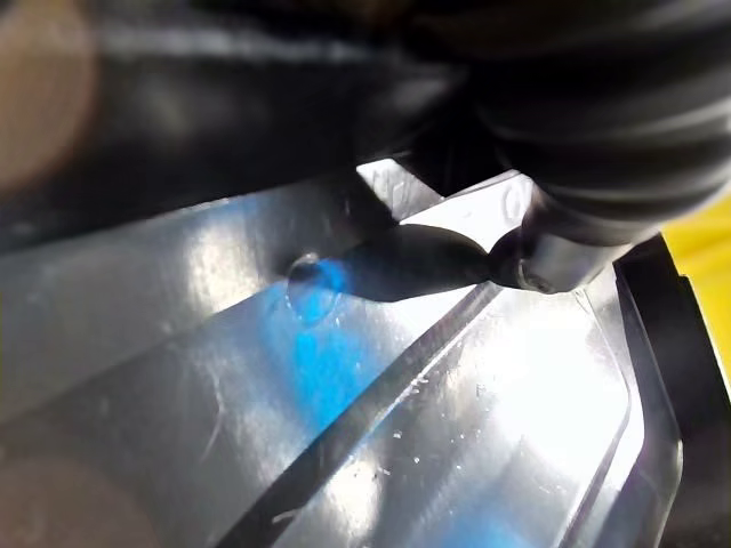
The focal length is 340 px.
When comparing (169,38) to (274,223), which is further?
(274,223)

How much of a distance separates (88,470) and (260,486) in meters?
0.04

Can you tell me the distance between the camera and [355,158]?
0.09 meters

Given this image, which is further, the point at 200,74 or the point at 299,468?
the point at 299,468

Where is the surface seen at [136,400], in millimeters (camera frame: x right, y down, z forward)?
(-50, 25, 73)

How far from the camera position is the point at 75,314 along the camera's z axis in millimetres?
69

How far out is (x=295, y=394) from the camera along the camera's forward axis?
9.2 centimetres

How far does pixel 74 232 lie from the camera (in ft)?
0.21

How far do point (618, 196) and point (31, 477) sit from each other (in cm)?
12.3

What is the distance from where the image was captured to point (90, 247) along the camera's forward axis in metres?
0.07

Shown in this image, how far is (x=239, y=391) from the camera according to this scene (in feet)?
0.28

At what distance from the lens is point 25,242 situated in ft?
0.20

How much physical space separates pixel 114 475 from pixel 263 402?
3.1 cm

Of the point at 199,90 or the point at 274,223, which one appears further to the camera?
the point at 274,223

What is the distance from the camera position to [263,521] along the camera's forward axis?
0.08m

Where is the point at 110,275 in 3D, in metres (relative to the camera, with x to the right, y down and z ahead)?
(-0.055, -0.002, 0.072)

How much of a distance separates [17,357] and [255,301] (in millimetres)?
44

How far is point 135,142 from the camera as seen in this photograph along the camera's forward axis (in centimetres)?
6.3

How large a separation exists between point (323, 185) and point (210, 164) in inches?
1.21

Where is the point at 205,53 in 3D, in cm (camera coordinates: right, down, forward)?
(-3.1, -4.2, 6.2)
